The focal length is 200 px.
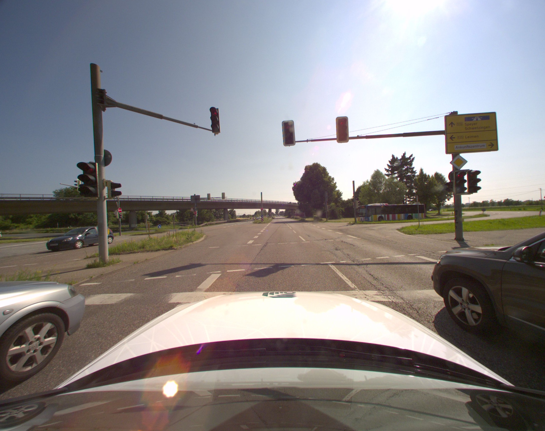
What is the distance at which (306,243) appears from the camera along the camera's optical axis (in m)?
10.9

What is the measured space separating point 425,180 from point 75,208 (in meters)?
79.9

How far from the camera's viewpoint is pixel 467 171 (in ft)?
34.0

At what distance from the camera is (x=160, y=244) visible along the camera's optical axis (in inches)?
406

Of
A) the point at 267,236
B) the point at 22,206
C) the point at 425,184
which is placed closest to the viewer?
the point at 267,236

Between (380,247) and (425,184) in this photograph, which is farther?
(425,184)

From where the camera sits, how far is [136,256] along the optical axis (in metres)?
8.62

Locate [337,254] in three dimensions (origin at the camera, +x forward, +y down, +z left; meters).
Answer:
(7.87, 1.51, -2.36)

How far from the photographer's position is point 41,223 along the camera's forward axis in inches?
2627

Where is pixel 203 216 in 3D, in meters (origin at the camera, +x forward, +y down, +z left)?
(78.87, 0.92, 28.20)

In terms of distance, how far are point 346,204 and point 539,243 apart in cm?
8040

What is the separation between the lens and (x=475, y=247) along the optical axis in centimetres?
271

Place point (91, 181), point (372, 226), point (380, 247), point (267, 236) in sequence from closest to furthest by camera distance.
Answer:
point (91, 181) → point (380, 247) → point (267, 236) → point (372, 226)

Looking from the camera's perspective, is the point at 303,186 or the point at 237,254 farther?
the point at 303,186

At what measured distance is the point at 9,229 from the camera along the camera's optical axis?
58.8 meters

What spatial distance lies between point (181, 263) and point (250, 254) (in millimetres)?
2557

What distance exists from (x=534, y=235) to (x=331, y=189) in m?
50.0

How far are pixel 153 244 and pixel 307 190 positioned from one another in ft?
145

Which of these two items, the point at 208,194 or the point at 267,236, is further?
the point at 208,194

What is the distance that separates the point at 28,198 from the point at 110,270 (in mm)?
48378

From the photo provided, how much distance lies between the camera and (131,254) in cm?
887

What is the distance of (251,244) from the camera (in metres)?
11.2

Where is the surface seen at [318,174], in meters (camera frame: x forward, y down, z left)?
(51.55, -9.88, -10.58)
